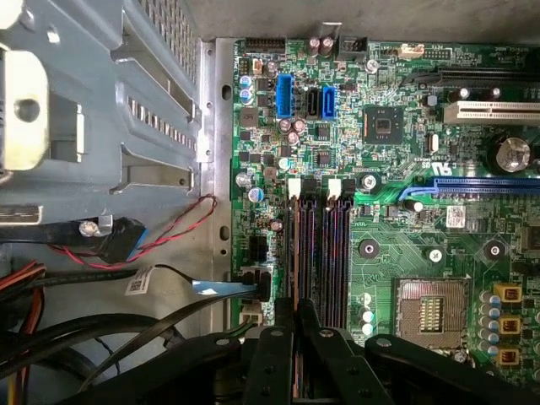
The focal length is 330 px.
nearer of the spot at pixel (227, 222) and the spot at pixel (426, 363):
The spot at pixel (426, 363)
the spot at pixel (44, 286) depth (from camera):
192 millimeters
camera range to the spot at pixel (61, 150):
61 millimeters
distance from camera to the spot at pixel (378, 215):
193 millimeters
depth at the spot at pixel (290, 123):
183 millimeters
